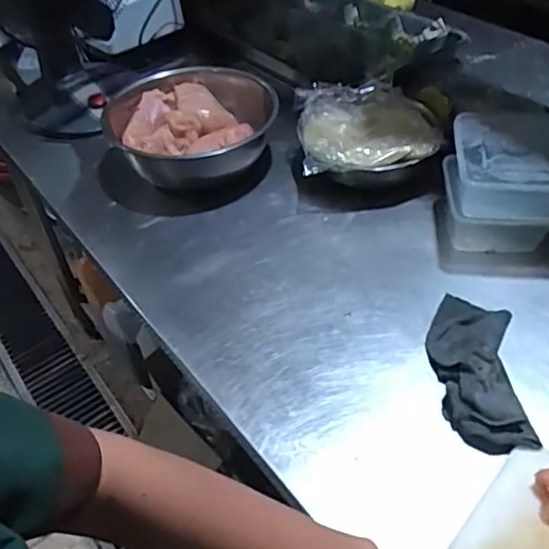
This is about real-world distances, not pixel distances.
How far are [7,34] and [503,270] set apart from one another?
127.9 cm

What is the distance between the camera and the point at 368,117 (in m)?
1.060

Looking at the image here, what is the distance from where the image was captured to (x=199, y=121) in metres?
1.120

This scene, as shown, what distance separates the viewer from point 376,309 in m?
0.852

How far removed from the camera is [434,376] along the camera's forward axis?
76.6 centimetres

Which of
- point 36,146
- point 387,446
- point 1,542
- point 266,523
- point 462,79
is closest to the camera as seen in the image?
point 1,542

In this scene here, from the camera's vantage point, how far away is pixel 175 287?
0.896 metres

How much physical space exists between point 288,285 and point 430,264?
227 millimetres

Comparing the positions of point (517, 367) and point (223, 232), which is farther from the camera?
point (223, 232)

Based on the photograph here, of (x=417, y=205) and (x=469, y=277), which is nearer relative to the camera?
(x=469, y=277)

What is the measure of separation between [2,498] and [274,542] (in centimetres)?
19.6

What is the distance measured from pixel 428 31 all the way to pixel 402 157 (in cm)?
56.8

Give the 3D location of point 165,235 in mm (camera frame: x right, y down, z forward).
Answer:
(-187, -68, 982)

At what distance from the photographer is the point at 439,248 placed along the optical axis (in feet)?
3.102

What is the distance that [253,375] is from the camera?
778 millimetres

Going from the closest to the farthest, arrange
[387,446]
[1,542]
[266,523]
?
[1,542] → [266,523] → [387,446]

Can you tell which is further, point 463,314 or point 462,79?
point 462,79

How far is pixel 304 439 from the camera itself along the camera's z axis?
710 millimetres

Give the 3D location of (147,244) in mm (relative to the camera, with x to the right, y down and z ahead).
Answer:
(-213, -51, 960)

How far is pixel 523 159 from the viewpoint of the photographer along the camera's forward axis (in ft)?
2.796

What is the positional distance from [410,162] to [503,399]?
447 mm

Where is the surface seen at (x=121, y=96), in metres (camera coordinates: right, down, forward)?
(-0.310, -0.361, 1.154)

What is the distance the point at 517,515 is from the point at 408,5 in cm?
141.5
